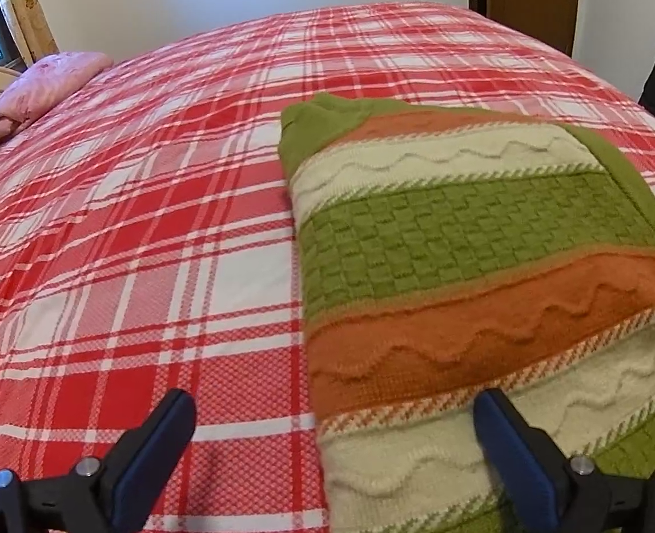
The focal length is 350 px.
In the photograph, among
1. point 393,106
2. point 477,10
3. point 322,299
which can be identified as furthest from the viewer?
point 477,10

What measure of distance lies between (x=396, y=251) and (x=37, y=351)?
0.226m

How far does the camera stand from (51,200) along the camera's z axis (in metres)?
0.316

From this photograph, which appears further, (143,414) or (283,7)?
(283,7)

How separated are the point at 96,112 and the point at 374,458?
0.728 metres

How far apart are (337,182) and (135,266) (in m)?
0.141

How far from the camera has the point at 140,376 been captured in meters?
0.148

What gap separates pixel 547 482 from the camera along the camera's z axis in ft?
0.183

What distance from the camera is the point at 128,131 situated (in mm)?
387

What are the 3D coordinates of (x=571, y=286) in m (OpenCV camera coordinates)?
(0.093, 0.006, 0.110)

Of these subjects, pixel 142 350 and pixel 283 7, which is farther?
pixel 283 7

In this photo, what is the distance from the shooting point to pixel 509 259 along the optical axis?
0.120 metres

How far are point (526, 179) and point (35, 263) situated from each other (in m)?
0.375

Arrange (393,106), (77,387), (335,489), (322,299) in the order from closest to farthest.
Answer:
(335,489) → (322,299) → (77,387) → (393,106)

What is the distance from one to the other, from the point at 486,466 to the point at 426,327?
0.049 metres

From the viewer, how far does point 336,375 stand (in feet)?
0.345

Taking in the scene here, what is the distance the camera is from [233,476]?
11.4 cm

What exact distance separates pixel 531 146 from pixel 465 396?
0.438ft

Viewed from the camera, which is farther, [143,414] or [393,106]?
[393,106]

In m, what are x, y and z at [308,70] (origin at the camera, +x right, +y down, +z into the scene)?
(-0.025, -0.254, 0.400)

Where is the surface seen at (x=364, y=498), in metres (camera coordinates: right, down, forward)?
(0.010, 0.066, 0.084)

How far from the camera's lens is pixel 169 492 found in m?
0.108

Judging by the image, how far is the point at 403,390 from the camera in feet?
0.325
